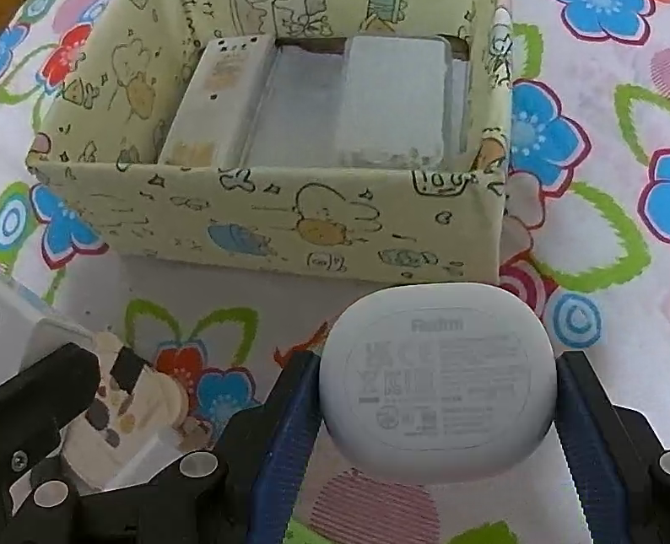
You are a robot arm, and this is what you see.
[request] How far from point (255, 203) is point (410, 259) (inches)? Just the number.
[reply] 2.6
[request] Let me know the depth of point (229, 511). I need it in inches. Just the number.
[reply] 3.0
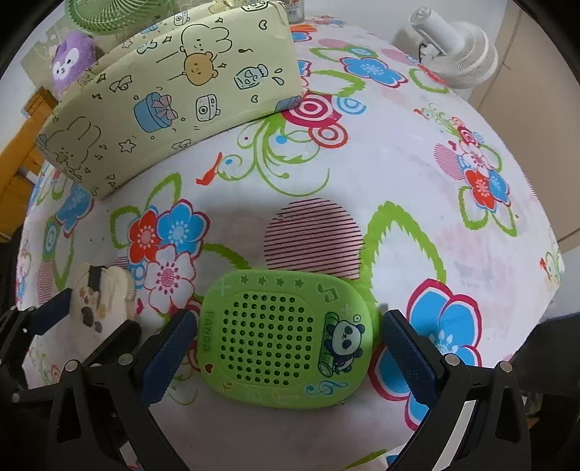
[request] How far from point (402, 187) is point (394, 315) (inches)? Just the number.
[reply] 3.4
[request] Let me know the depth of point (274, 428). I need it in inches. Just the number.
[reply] 3.7
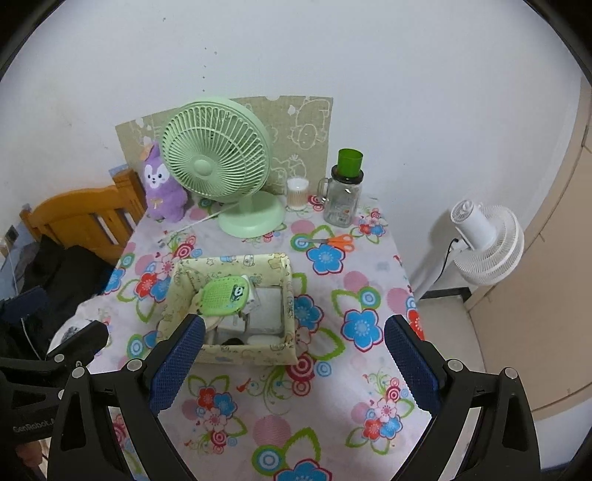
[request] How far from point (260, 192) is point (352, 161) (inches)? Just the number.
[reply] 11.0
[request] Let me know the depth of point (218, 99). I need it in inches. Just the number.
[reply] 10.7
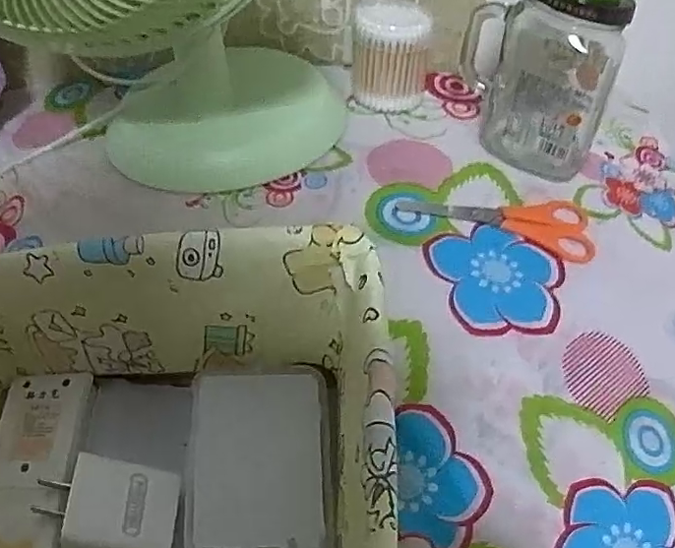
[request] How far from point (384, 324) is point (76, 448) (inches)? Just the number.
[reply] 5.8
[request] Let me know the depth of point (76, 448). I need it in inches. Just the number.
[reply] 9.5
